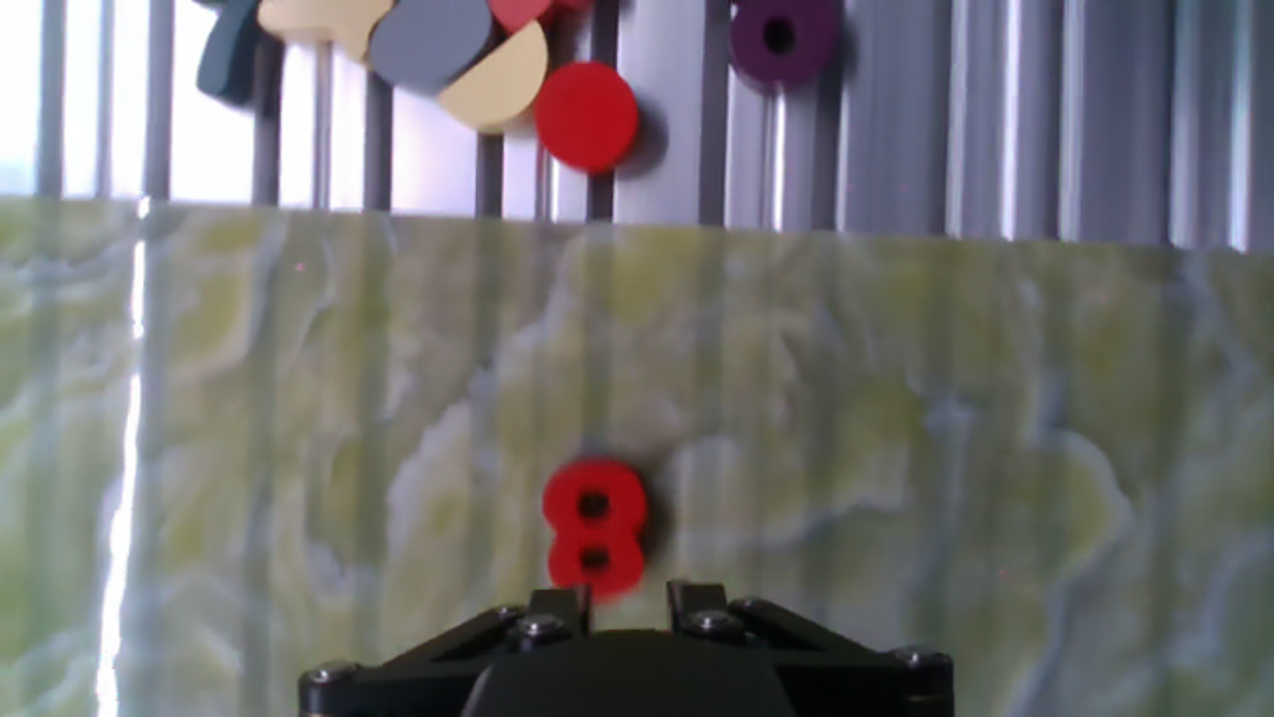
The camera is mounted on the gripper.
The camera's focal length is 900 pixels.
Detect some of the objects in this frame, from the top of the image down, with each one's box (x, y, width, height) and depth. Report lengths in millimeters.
1. dark teal piece: [197, 0, 66, 106], 297 mm
2. beige semicircle piece: [436, 22, 113, 111], 293 mm
3. red round disc: [535, 62, 104, 111], 292 mm
4. red number eight: [543, 458, 104, 141], 298 mm

